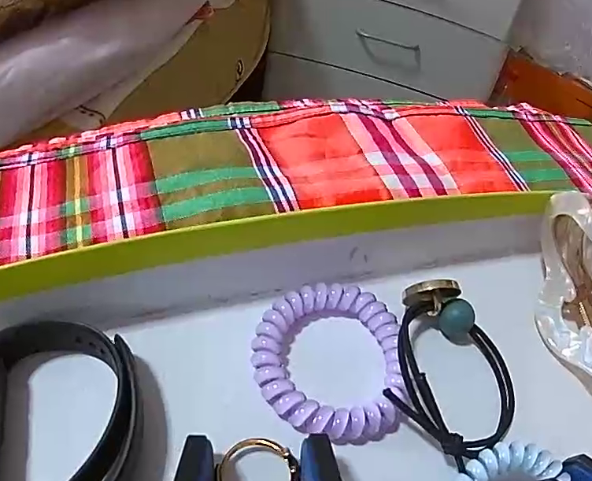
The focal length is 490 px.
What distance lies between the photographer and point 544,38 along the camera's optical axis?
35.51 inches

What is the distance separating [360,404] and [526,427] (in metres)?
0.061

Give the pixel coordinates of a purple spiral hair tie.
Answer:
(325, 366)

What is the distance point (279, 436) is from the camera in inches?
5.00

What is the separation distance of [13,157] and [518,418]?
229 mm

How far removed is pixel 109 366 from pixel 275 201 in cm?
8.9

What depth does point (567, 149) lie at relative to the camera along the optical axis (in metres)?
0.283

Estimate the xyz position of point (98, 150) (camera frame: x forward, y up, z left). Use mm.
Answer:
(199, 42, 86)

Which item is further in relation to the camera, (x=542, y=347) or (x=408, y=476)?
(x=542, y=347)

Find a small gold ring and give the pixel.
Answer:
(257, 477)

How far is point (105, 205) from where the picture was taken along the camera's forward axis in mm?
175

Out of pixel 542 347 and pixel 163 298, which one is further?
pixel 542 347

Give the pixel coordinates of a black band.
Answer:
(42, 413)

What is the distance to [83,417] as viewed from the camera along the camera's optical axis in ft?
0.396

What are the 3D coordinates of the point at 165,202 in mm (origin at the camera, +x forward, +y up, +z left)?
(178, 15, 49)

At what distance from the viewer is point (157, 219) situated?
17.1 centimetres

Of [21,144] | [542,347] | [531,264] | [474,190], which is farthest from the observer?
[21,144]

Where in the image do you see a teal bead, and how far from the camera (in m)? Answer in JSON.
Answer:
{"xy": [456, 318], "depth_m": 0.155}

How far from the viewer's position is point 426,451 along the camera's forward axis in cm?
13.1

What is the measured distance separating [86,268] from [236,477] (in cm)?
7.1

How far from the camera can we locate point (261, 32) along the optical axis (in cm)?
75.6
